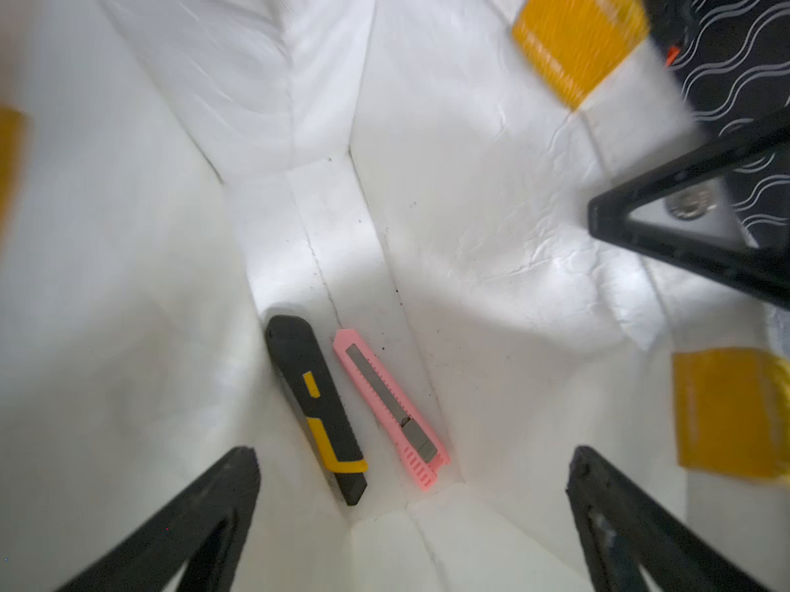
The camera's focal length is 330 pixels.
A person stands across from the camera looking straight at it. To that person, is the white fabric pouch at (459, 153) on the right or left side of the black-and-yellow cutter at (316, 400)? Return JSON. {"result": "left"}
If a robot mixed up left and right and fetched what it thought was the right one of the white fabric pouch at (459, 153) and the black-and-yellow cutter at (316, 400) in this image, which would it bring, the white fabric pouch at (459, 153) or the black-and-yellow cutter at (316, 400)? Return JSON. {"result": "the black-and-yellow cutter"}
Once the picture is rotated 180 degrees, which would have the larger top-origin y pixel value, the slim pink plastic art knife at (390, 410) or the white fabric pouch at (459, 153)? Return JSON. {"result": "the white fabric pouch"}
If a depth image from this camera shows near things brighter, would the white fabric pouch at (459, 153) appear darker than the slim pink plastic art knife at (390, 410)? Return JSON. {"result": "no"}
